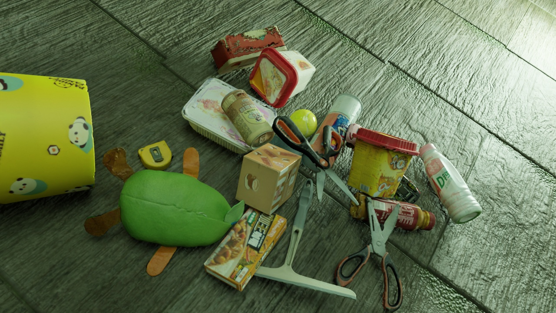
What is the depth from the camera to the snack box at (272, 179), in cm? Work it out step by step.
Opposite edges: (276, 145), (258, 210)
Physical size across the view ≈ 12.5 cm
Size in the image = √((276 − 258)² + (210 − 145)²) = 67 px
Focal length ≈ 400 px
Depth = focal length × physical size ÷ size in the image = 400 × 12.5 ÷ 67 = 74.6 cm
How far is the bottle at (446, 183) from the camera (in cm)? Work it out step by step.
Opposite edges: (425, 144), (470, 220)
Physical size across the view ≈ 20.4 cm
Size in the image = √((470 − 425)² + (220 − 144)²) = 88 px
Depth = focal length × physical size ÷ size in the image = 400 × 20.4 ÷ 88 = 92.7 cm
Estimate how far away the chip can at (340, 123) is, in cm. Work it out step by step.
Opposite edges: (354, 96), (318, 153)
Physical size across the view ≈ 15.4 cm
Size in the image = √((354 − 318)² + (153 − 96)²) = 67 px
Depth = focal length × physical size ÷ size in the image = 400 × 15.4 ÷ 67 = 91.9 cm
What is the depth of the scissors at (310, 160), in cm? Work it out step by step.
Opposite edges: (276, 117), (358, 204)
Physical size across the view ≈ 22.8 cm
Size in the image = √((358 − 276)² + (204 − 117)²) = 120 px
Depth = focal length × physical size ÷ size in the image = 400 × 22.8 ÷ 120 = 76.0 cm
